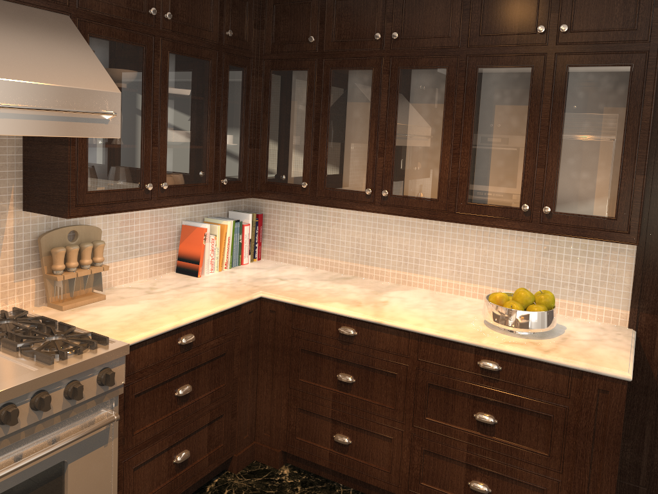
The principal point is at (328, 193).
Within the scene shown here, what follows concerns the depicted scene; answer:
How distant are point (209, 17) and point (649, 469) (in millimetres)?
3072

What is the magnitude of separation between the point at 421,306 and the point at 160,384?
4.14ft

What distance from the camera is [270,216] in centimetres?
361

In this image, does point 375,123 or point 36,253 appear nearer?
point 36,253

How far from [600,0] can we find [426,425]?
1967 millimetres

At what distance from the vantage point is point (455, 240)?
302 centimetres

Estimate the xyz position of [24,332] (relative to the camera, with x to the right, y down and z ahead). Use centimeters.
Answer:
(-115, 53, 215)

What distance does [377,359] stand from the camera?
2.62 metres

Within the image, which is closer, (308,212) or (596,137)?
(596,137)

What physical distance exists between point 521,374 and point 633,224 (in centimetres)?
77

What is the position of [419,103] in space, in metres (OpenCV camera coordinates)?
(0.44, -0.44, 2.77)

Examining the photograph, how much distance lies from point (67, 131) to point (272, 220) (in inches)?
72.2

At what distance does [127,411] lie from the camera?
7.30 ft

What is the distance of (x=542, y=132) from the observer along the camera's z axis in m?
2.49

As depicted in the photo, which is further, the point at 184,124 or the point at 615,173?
the point at 184,124

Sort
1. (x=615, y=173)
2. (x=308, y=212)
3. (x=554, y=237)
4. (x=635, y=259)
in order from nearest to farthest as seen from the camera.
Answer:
(x=615, y=173) < (x=635, y=259) < (x=554, y=237) < (x=308, y=212)

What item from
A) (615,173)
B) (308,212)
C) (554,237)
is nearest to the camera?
(615,173)

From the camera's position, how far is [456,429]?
8.06 feet

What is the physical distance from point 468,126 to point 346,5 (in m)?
0.91

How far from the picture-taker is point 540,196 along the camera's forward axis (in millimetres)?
2515

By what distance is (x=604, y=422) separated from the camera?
7.09ft

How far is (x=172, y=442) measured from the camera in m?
2.46

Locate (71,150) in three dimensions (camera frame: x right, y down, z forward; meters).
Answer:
(-1.02, -0.17, 2.24)
